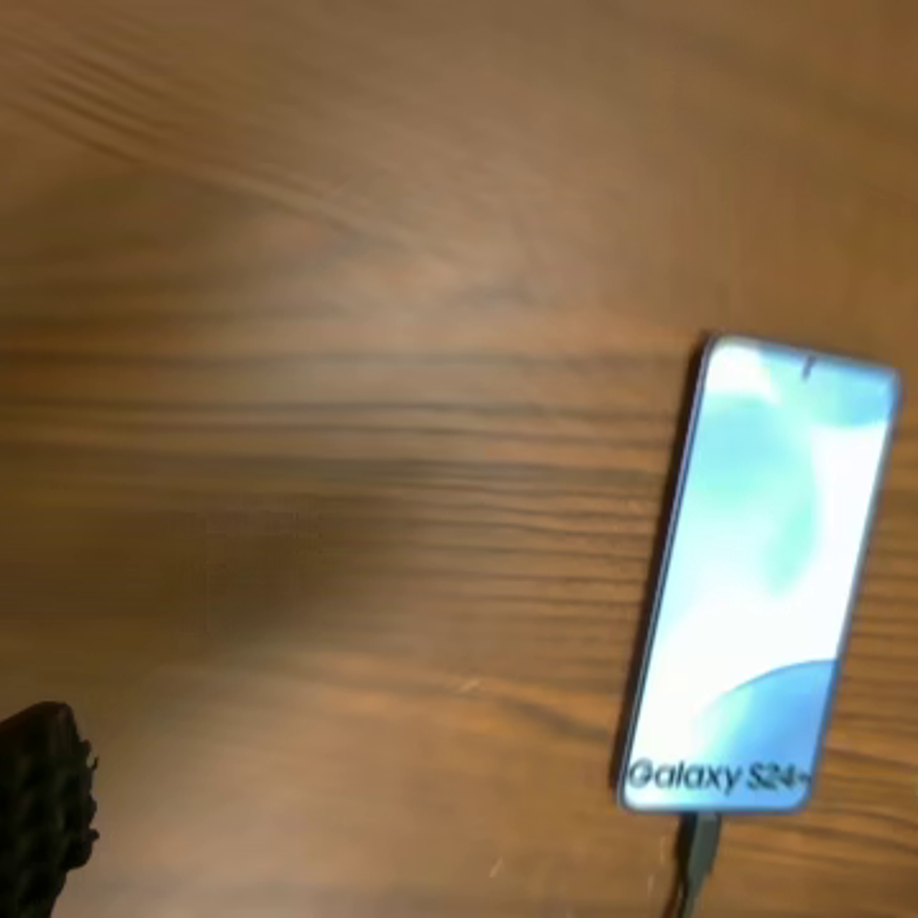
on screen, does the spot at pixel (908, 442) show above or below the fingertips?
above

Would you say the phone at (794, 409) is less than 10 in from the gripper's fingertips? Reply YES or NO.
YES

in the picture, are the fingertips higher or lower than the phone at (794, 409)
lower

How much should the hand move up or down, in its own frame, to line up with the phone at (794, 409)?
down: 1.2 in

